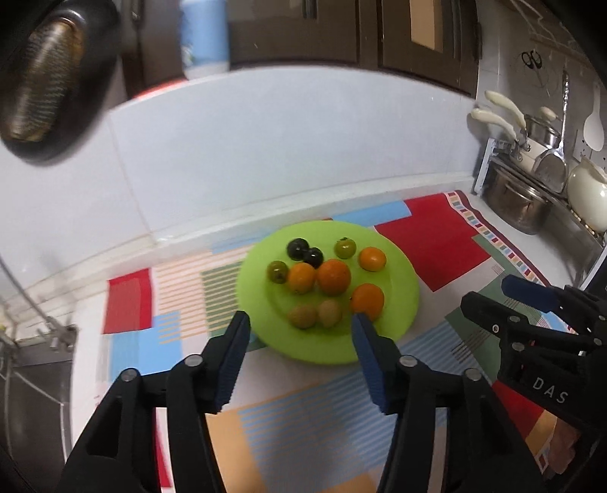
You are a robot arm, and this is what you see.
Now determine: the spot at x=152, y=267 or the spot at x=400, y=370, which is farther from the camera?
(1) the spot at x=152, y=267 (2) the spot at x=400, y=370
1

Please tell me the depth of the spot at x=185, y=226 as seen from the camera.
(1) 30cm (2) 53cm
1

what depth is the spot at x=307, y=428 at
(1) 5cm (2) 17cm (3) 9cm (4) 2cm
2

The spot at x=238, y=428: less than 8.9cm from camera?
(1) Yes (2) No
2

